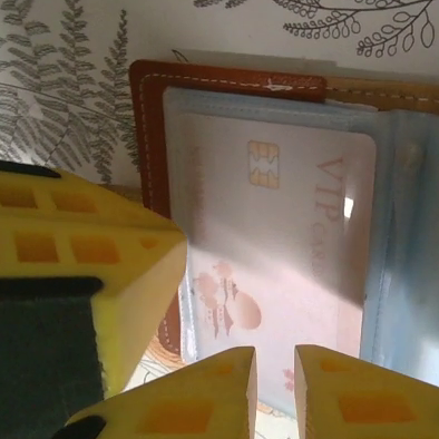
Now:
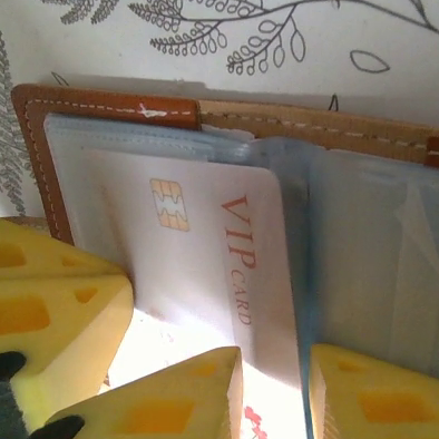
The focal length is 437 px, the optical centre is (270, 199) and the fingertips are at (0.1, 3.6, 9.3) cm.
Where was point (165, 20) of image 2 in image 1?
[302, 8]
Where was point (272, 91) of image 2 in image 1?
[397, 72]
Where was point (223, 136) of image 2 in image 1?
[343, 108]
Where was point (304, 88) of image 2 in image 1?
[428, 70]
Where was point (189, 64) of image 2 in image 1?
[320, 46]
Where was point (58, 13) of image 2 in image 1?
out of view
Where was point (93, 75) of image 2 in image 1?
[216, 53]
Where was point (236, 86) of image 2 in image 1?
[363, 66]
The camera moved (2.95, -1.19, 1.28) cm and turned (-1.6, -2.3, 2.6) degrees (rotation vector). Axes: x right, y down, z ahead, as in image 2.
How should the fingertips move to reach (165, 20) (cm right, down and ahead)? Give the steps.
In image 1: (302, 8)
Lens distortion: small
Corrected for the turn = (302, 8) rotated by (1.6, 2.3, -2.6) degrees = (311, -9)
Disparity in x = 311 - 165 = 146 px
Pixels from centre = 311 - 270 = 41 px
Depth = (focal length * move right - pixels from centre * move ahead) / disparity = (437 * 2.95 - 41 * 1.28) / 146 = (1289.15 - 52.48) / 146 = 1236.67 / 146 = 8.5 cm
Right of the camera = (x - centre x) * depth / focal length = (165 - 270) * 8.5 / 437 = -2.0 cm
Down from the camera = (y - centre y) * depth / focal length = (20 - 199) * 8.5 / 437 = -3.5 cm
Offset = (right, down, depth) - fingertips = (-2.0, -3.5, 8.5) - (0.1, 3.6, 9.3) = (-2.1, -7.1, -0.8) cm
Is that point where the fingertips would close? no
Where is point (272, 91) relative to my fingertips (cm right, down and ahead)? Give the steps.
In image 1: (397, 72)
Lens distortion: small
Corrected for the turn = (397, 72) rotated by (1.6, 2.3, -2.6) degrees = (411, 51)
Disparity in x = 411 - 272 = 139 px
Pixels from centre = 411 - 270 = 141 px
Depth = (focal length * move right - pixels from centre * move ahead) / disparity = (437 * 2.95 - 141 * 1.28) / 139 = (1289.15 - 180.48) / 139 = 1108.67 / 139 = 8.0 cm
Right of the camera = (x - centre x) * depth / focal length = (272 - 270) * 8.0 / 437 = 0.0 cm
Down from the camera = (y - centre y) * depth / focal length = (91 - 199) * 8.0 / 437 = -2.0 cm
Offset = (right, down, depth) - fingertips = (0.0, -2.0, 8.0) - (0.1, 3.6, 9.3) = (-0.1, -5.6, -1.3) cm
Is that point where the fingertips would close? no
